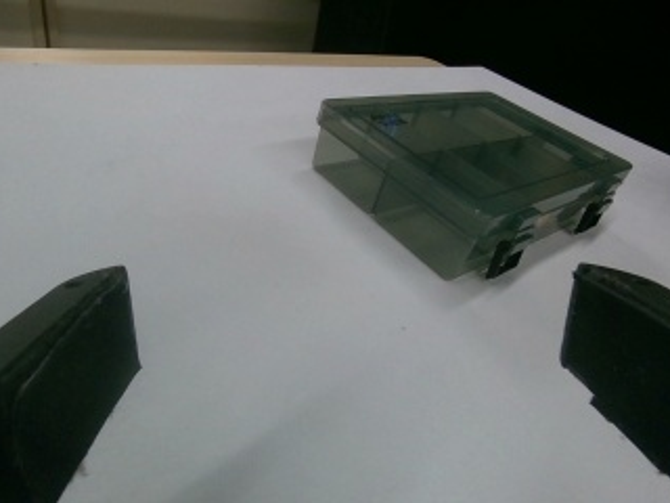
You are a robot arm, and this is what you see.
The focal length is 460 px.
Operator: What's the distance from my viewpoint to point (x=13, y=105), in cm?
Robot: About 27cm
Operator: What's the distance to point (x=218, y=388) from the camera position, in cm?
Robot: About 16cm
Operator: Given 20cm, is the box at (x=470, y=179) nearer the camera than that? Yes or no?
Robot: No
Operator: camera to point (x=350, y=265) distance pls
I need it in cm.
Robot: About 24cm
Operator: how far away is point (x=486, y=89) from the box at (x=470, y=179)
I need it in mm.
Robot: About 402mm
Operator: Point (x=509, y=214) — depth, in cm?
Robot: About 24cm
